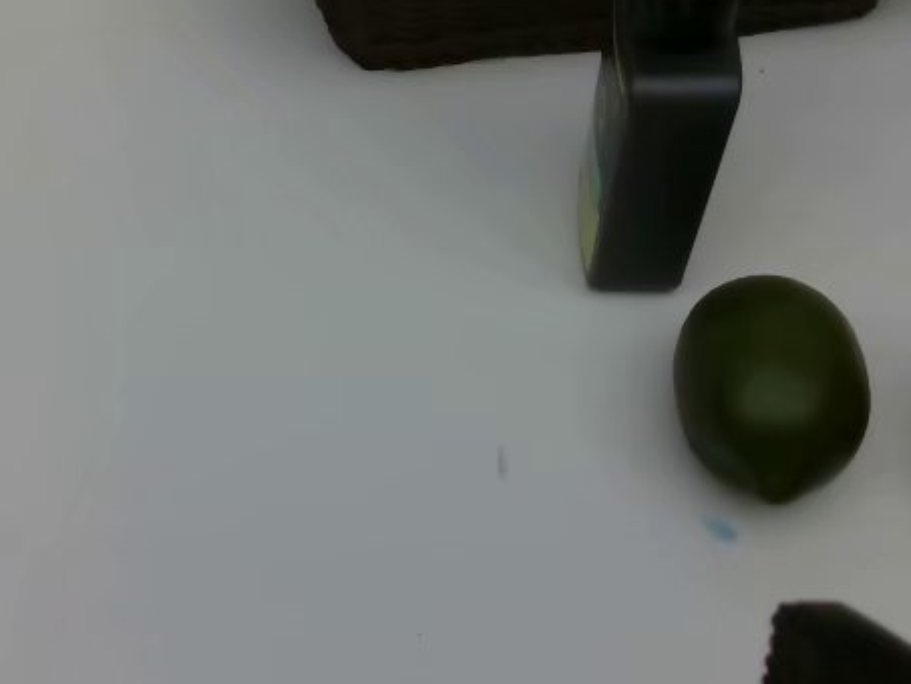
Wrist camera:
From the jaws, how far left or right is the dark green bottle seen at (664,163)? Answer in inches. Tell me briefly.
4.3 inches right, roughly.
What's the horizontal offset of the green round fruit seen at (771,385) from the tool tip in this view? Answer in inches. Answer in a sentence.
That's 5.3 inches right.
Let me know the depth of the dark green bottle seen at (664,163). Answer in inches. Answer in a sentence.
Its depth is about 15.3 inches.
Give the along-axis distance from the fingertip plane to the green round fruit seen at (771,385). Answer in inches. Tell me briefly.
Still 9.1 inches.
